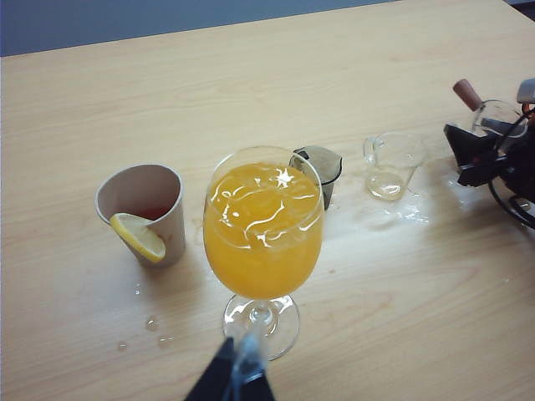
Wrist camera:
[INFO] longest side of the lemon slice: 5 centimetres
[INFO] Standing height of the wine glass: 19 centimetres
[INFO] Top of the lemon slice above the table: 11 centimetres
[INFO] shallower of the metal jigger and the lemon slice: The lemon slice
